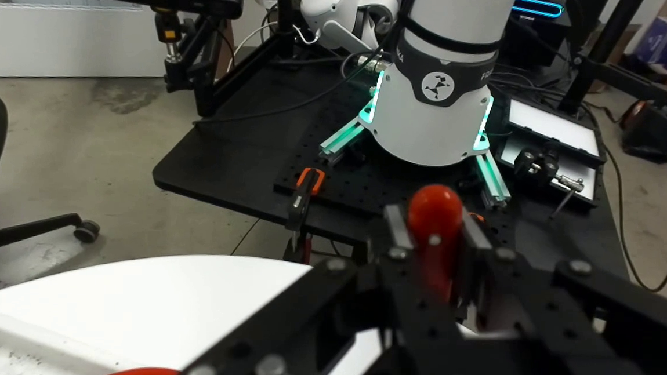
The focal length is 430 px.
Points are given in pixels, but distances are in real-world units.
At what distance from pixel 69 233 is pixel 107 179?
25.2 cm

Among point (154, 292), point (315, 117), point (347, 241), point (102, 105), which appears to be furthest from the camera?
point (102, 105)

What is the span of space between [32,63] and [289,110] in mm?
1832

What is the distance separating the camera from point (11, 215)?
1.384 meters

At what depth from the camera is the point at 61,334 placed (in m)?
0.401

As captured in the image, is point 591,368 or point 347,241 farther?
point 347,241

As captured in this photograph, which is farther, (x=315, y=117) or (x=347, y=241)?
(x=315, y=117)

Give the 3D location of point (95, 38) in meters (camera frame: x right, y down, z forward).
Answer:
(-1.041, -0.655, 1.898)

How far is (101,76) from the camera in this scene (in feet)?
6.609

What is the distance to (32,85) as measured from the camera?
191.8 centimetres

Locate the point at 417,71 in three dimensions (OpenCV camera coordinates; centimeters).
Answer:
(9.8, -13.5, 49.2)

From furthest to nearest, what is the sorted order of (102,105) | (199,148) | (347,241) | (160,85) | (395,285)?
(160,85), (102,105), (199,148), (347,241), (395,285)

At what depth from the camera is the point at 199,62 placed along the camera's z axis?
56.6 centimetres

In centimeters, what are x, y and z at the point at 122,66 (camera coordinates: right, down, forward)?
(-97.4, -56.2, 199.6)

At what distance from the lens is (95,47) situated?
1.920 m

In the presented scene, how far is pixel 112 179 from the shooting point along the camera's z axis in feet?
5.029

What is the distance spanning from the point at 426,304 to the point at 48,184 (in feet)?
5.649

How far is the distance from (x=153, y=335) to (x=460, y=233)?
14.11 inches

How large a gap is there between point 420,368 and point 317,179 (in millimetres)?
471

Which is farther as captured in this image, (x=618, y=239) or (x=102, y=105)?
(x=102, y=105)

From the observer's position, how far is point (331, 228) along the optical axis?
1.689 ft

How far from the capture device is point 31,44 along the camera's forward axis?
1.875 m

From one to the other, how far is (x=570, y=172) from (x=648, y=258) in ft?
4.470
